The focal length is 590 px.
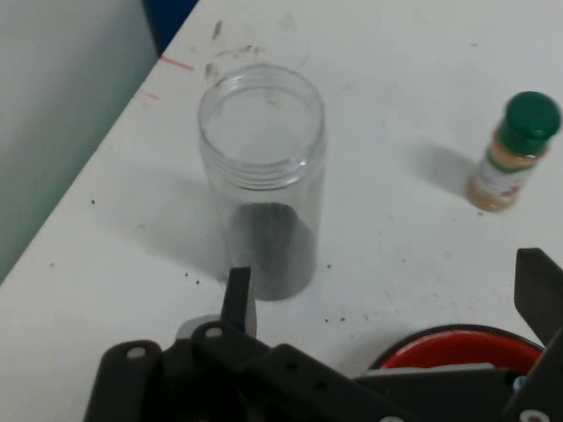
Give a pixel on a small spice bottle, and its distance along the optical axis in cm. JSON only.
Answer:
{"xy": [512, 151], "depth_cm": 38.7}

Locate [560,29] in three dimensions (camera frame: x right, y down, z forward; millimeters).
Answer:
(255, -166, 542)

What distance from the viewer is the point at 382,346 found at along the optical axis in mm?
406

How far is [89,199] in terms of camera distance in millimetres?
463

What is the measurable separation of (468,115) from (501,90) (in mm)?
41

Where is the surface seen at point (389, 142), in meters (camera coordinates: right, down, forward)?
(0.089, -0.057, 0.486)

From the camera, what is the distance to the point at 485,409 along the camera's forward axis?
0.352 feet

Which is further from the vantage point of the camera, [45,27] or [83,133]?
[83,133]

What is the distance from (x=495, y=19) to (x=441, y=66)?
0.080m

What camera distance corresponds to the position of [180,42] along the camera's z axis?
0.538 meters

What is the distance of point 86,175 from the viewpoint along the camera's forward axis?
1.555 feet

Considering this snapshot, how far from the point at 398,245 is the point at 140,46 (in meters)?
0.463

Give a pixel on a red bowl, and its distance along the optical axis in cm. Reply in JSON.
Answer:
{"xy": [458, 350], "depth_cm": 35.5}

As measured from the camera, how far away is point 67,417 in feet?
1.273

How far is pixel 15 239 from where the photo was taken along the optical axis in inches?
25.54

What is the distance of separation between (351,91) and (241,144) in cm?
26.4

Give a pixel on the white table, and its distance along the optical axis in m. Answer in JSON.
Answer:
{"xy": [405, 31], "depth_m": 0.543}

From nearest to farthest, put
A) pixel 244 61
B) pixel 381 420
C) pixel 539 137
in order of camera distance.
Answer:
pixel 381 420 < pixel 539 137 < pixel 244 61

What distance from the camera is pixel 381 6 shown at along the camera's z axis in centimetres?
55.8

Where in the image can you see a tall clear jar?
(261, 174)

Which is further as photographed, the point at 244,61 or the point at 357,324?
the point at 244,61
